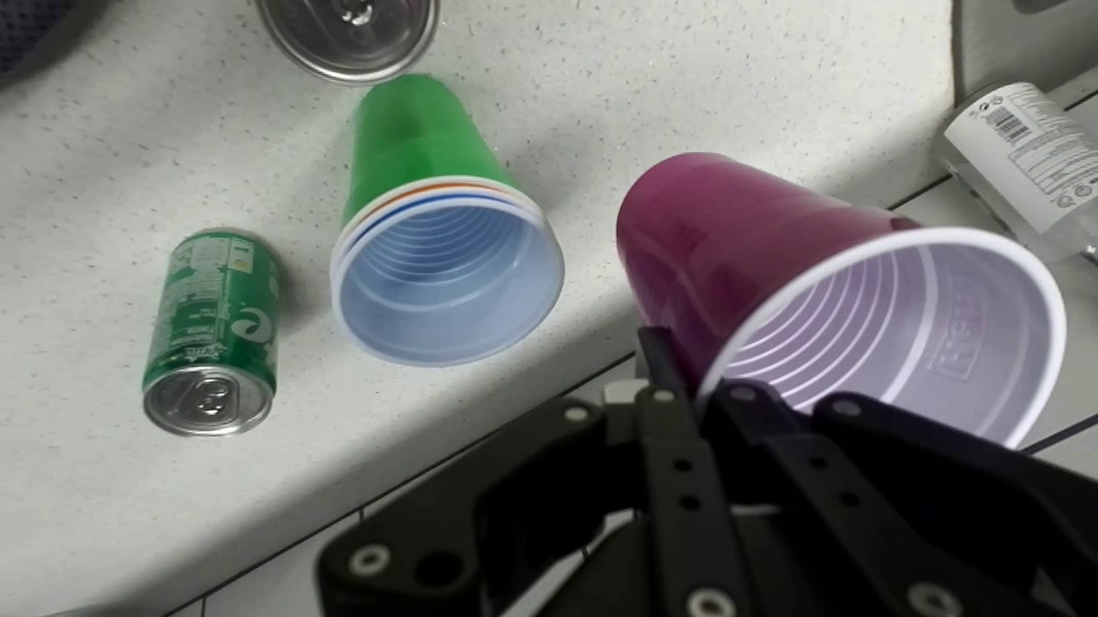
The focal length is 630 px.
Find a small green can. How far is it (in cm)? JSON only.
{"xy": [214, 308], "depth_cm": 30.5}
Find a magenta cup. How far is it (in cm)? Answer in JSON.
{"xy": [711, 231], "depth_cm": 15.7}
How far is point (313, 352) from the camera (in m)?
0.455
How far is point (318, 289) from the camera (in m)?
0.413
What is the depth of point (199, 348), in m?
0.288
